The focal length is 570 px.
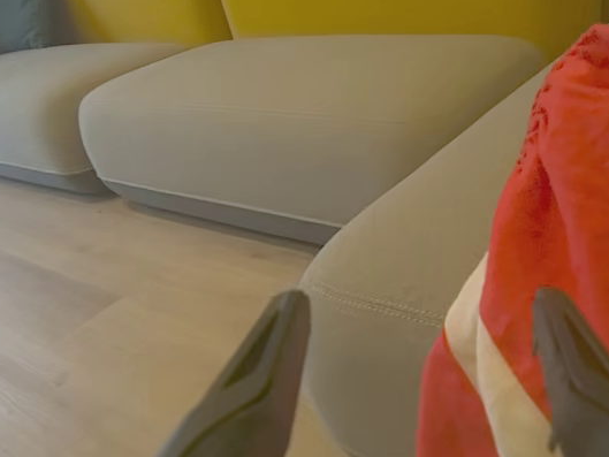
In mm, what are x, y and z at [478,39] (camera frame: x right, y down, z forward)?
(390, -435, 1246)

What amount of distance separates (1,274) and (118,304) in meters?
0.45

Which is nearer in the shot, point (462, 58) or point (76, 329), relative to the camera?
point (462, 58)

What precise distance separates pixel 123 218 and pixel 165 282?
0.46m

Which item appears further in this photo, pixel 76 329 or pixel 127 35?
pixel 127 35

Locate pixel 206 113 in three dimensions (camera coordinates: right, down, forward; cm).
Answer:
(-20.7, -25.1, 131.6)

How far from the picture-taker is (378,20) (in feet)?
5.19

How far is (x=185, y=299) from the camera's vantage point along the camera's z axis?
1309 mm

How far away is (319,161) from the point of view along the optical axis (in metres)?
1.13

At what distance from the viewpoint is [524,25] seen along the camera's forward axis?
1.30m

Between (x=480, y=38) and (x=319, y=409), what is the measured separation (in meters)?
0.96

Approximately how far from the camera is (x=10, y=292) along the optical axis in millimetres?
1533

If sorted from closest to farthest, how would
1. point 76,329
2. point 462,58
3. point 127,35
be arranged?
point 462,58
point 76,329
point 127,35

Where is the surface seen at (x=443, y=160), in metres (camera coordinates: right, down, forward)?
(0.179, -0.089, 0.722)

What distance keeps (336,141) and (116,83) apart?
2.739ft

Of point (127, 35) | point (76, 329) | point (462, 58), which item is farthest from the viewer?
point (127, 35)

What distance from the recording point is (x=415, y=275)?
0.54 m

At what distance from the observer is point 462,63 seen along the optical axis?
1.12 meters

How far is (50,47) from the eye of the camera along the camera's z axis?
2.37 meters

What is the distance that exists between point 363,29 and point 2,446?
1282 mm

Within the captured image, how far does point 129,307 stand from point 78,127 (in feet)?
2.36

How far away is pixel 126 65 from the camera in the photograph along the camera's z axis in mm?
1895
